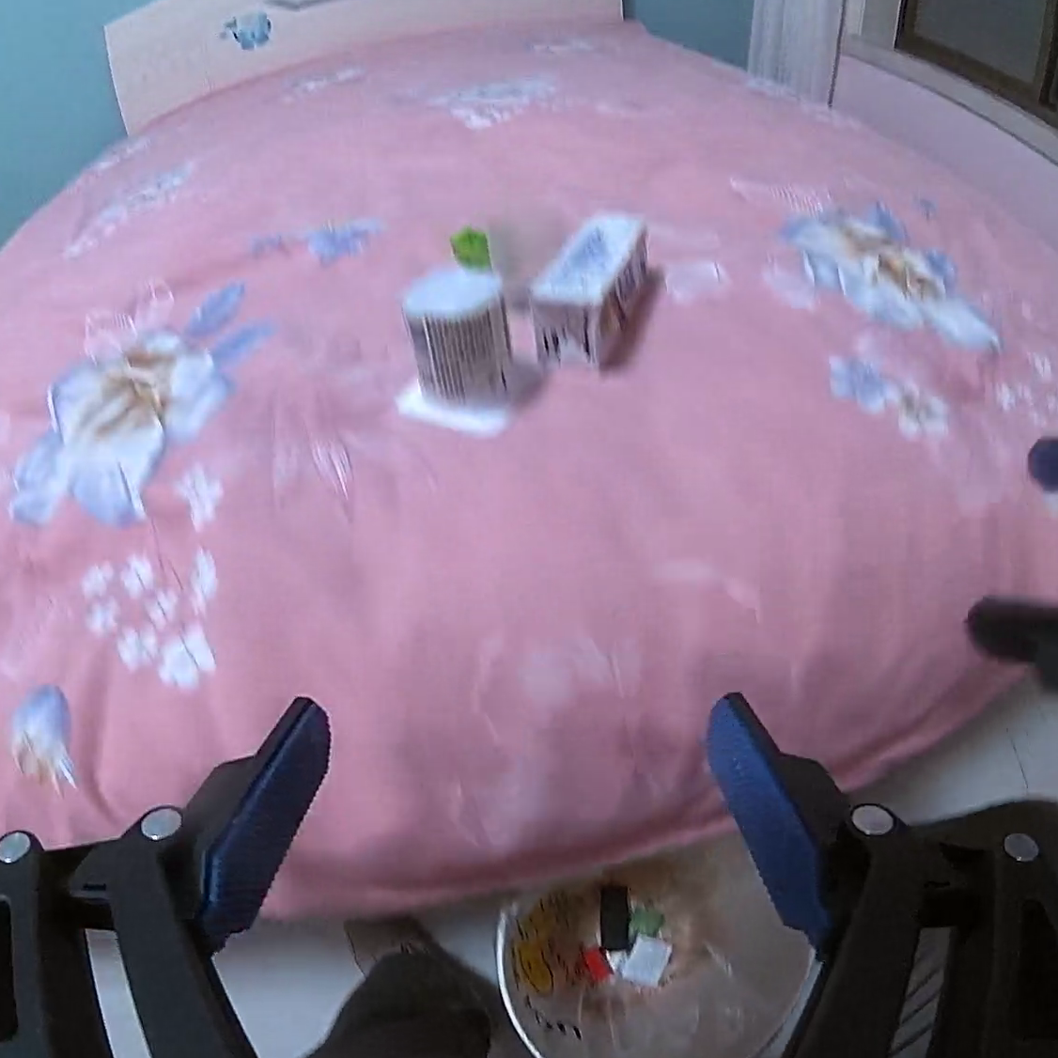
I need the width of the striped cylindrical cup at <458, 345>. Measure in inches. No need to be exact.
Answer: It's about 2 in across.
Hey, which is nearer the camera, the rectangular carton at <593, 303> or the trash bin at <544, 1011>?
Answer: I'd say the rectangular carton.
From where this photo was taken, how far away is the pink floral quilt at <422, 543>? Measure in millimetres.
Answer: It's about 242 mm away.
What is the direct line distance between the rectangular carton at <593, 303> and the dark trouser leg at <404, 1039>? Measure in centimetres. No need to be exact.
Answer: ~52 cm
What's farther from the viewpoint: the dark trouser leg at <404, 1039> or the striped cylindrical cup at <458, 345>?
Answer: The dark trouser leg is deeper.
